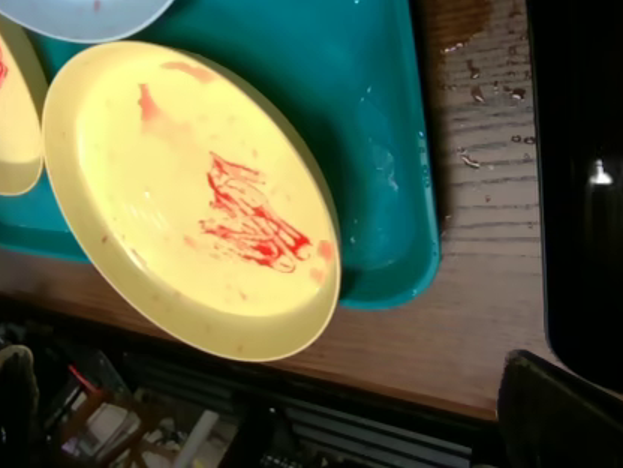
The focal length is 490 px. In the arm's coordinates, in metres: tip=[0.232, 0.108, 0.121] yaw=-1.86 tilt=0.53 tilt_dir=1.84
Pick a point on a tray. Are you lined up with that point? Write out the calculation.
Tray: at (289, 9)
Where the gripper would land: (408, 108)
Gap right in the picture ≈ -0.053 m
Gap up in the picture ≈ 0.024 m
Picture right, in the arm's axes = (cos(yaw), sin(yaw)) = (cos(-1.86), sin(-1.86)) = (-0.285, -0.958)
Picture up, in the arm's axes = (-sin(yaw), cos(yaw)) = (0.958, -0.285)
Move = gap right × picture right + gap up × picture up = -0.053 × (-0.285, -0.958) + 0.024 × (0.958, -0.285) = (0.038, 0.044) m
New position = tip + move = (0.232, 0.108) + (0.038, 0.044) = (0.270, 0.152) m
Length of the move = √(0.038² + 0.044²) = 0.058 m
Lined up (within 0.02 m)? 0.058 ≥ 0.02, so no
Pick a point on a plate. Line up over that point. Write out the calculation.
Plate: at (193, 197)
Where the gripper would land: (408, 108)
Gap right in the picture ≈ -0.102 m
Gap up in the picture ≈ -0.082 m
Picture right, in the arm's axes = (cos(yaw), sin(yaw)) = (cos(-1.86), sin(-1.86)) = (-0.285, -0.958)
Picture up, in the arm's axes = (-sin(yaw), cos(yaw)) = (0.958, -0.285)
Move = gap right × picture right + gap up × picture up = -0.102 × (-0.285, -0.958) + (-0.082) × (0.958, -0.285) = (-0.049, 0.121) m
New position = tip + move = (0.232, 0.108) + (-0.049, 0.121) = (0.183, 0.229) m
Length of the move = √((-0.049)² + 0.121²) = 0.131 m
Lined up to begin with (within 0.02 m)? 0.131 ≥ 0.02, so no
